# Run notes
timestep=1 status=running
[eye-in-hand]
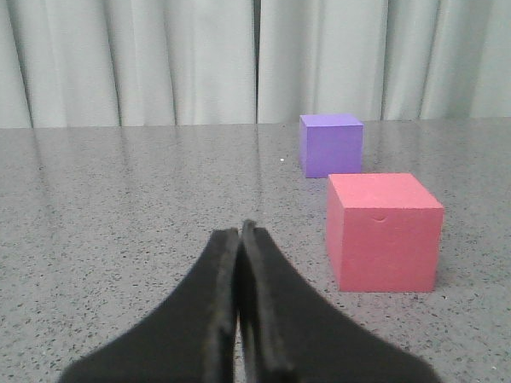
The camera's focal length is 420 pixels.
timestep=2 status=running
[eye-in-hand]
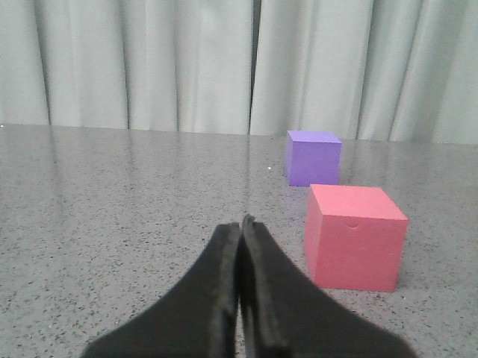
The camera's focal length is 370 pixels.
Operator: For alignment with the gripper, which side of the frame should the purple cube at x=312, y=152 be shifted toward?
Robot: left
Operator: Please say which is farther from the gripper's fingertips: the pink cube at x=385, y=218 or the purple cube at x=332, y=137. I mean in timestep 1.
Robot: the purple cube
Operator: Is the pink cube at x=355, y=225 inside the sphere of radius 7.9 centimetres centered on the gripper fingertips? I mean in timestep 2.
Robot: no
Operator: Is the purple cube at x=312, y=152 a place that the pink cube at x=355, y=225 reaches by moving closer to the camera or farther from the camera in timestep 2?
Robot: farther
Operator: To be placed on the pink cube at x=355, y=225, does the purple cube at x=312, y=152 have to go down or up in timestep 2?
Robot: down
